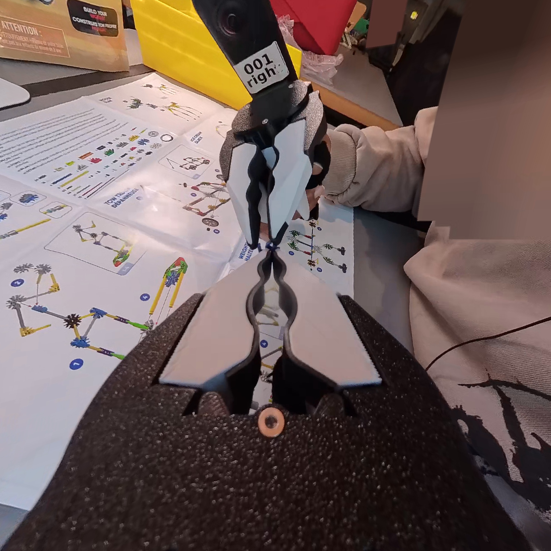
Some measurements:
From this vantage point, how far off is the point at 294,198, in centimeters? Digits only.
15.3
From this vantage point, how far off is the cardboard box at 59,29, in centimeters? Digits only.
33.6
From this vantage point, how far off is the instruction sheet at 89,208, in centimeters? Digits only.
22.3
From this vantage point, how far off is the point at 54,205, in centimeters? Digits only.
21.3
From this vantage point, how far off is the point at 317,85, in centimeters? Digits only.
55.9
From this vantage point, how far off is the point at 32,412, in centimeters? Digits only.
13.0
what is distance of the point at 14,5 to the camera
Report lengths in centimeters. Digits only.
30.2
